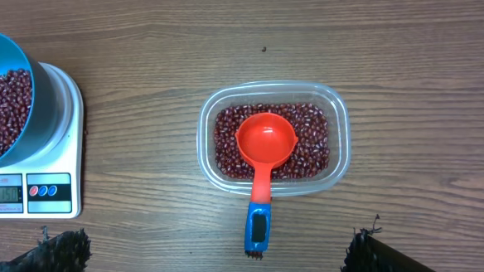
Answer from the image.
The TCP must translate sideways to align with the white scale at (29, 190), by 267 millimeters to the left.
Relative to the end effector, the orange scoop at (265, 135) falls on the right.
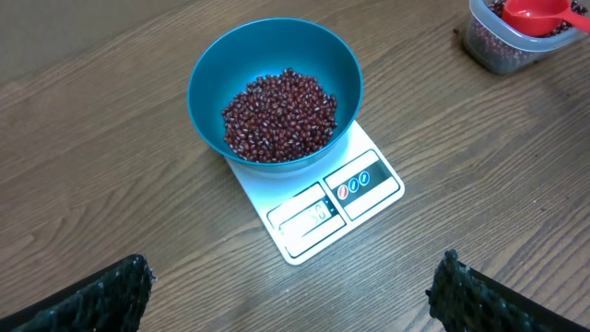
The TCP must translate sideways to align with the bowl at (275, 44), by 24 millimeters to the left.
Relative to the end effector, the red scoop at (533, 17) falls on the right.
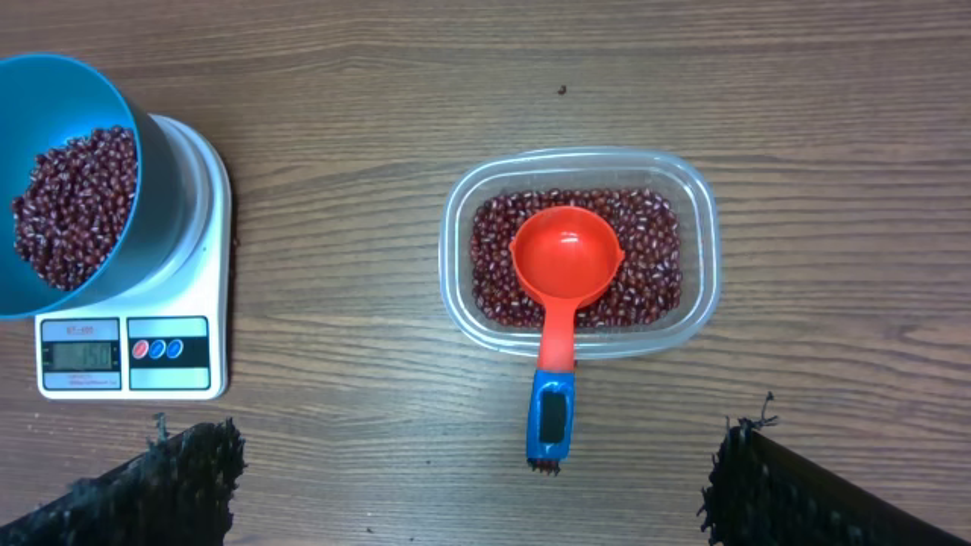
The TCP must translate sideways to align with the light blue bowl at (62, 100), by 298 millimeters to the left.
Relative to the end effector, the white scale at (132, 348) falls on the left.
